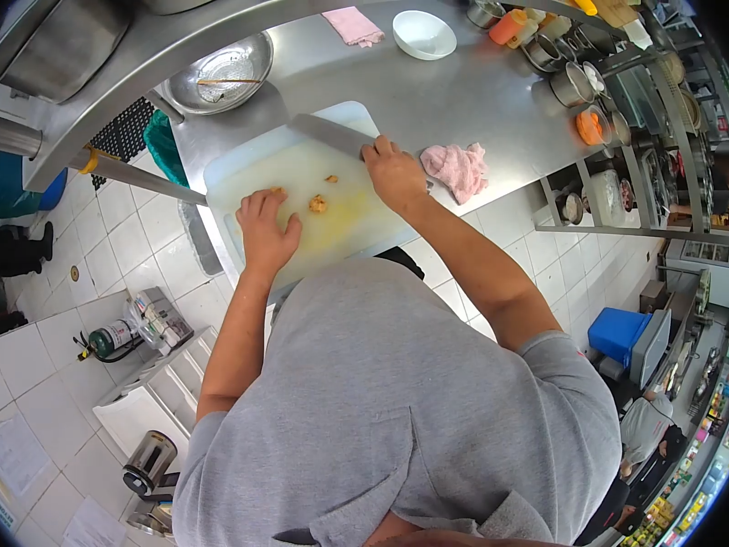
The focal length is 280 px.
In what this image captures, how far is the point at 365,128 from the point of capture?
1.778ft

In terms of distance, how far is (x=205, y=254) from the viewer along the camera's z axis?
93.1 centimetres

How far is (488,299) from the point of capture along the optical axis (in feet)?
1.271

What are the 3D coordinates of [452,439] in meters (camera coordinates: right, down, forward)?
(0.070, 0.128, 0.182)

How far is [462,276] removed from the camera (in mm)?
427

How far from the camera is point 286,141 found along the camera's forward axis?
533mm

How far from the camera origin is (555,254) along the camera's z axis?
5.699ft

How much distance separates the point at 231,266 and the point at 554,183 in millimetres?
1716

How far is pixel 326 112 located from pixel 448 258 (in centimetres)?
40.1

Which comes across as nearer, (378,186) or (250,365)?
(250,365)

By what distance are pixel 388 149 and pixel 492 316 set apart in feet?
1.099

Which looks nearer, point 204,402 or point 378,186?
point 204,402

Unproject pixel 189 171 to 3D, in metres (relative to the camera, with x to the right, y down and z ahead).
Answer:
(-0.402, -0.236, 0.525)

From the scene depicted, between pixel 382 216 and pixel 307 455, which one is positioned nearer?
pixel 307 455

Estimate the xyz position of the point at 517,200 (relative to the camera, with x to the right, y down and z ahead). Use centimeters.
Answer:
(98.5, -46.3, 155.7)

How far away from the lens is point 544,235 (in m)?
1.705

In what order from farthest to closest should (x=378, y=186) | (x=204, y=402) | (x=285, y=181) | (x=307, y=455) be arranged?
(x=285, y=181) > (x=378, y=186) > (x=204, y=402) > (x=307, y=455)

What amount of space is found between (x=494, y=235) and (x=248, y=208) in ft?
5.120

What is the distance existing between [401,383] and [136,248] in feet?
5.607

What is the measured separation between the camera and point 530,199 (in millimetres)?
1565

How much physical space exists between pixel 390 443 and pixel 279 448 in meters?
0.089

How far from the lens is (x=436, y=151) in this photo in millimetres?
582

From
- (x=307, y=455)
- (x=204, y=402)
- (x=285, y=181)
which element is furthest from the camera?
(x=285, y=181)
